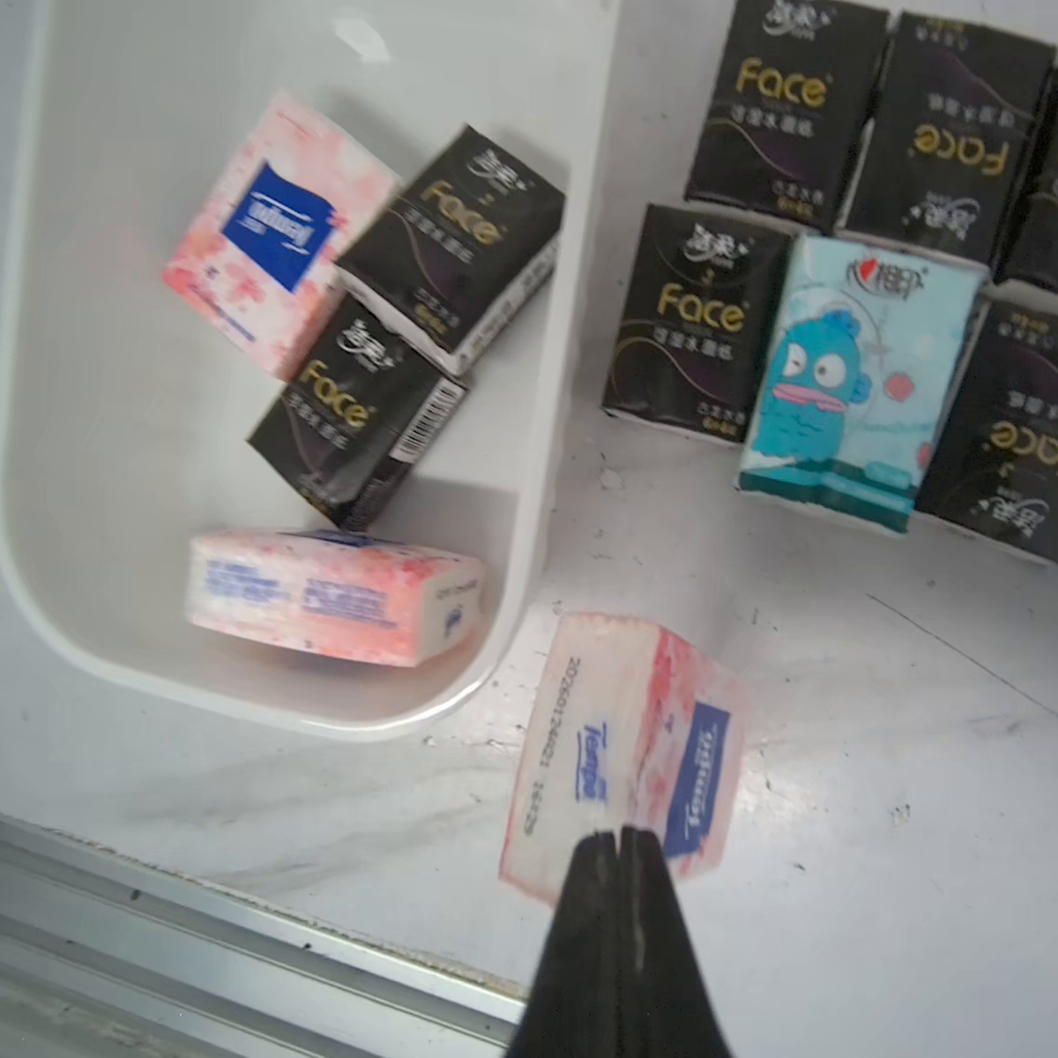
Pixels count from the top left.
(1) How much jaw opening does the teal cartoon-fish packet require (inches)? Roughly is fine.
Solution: 2 in
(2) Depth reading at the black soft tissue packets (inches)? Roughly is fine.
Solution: 7 in
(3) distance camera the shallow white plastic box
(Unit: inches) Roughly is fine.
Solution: 7 in
